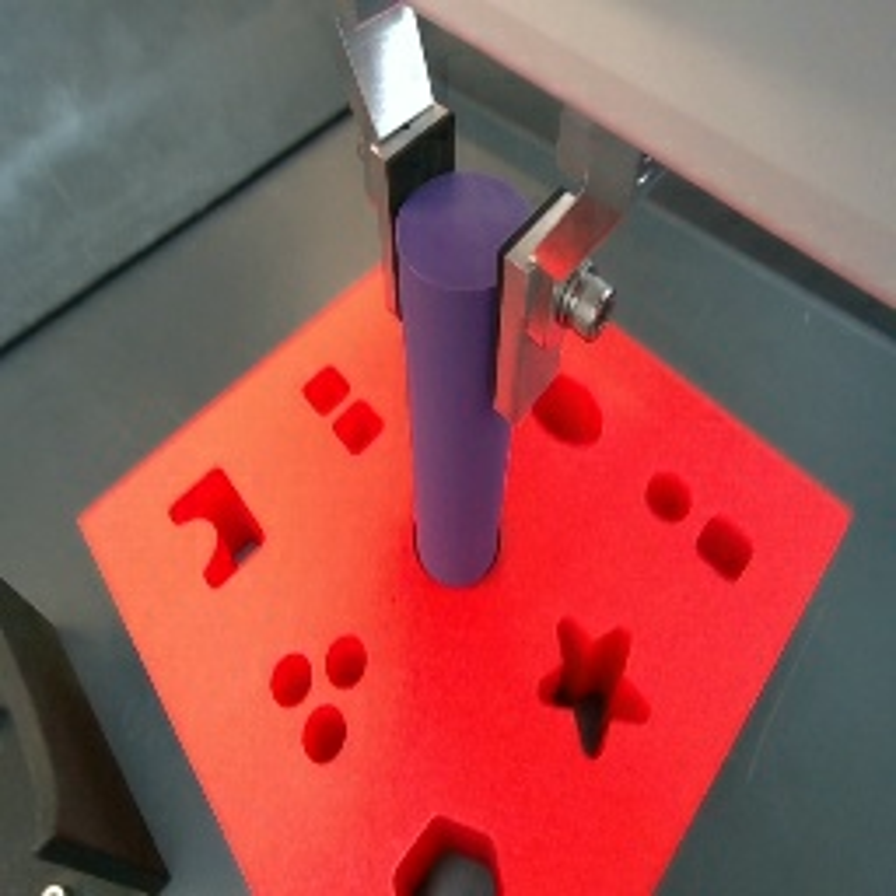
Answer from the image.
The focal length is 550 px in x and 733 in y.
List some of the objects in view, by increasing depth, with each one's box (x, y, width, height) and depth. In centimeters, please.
- black plastic part: [0, 581, 168, 311], 17.5 cm
- red shape board: [80, 276, 770, 620], 19.1 cm

